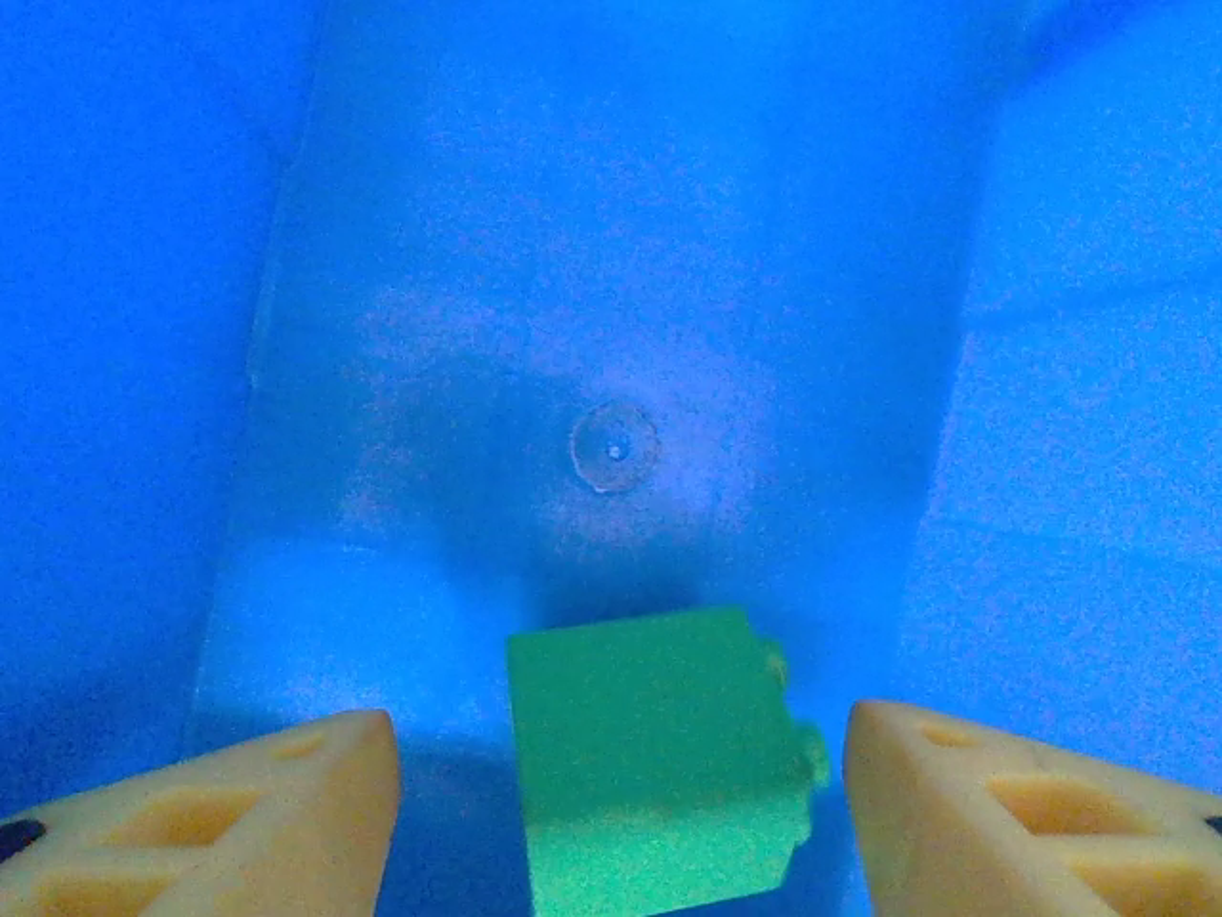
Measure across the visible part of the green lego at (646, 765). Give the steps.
Physical size: about 4.3 cm
Edges: (519, 779), (823, 747)
Apparent size = sqrt((823 - 519)^2 + (779 - 747)^2) = 306 px
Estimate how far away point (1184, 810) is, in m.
0.06
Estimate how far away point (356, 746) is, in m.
0.08
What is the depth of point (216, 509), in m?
0.12
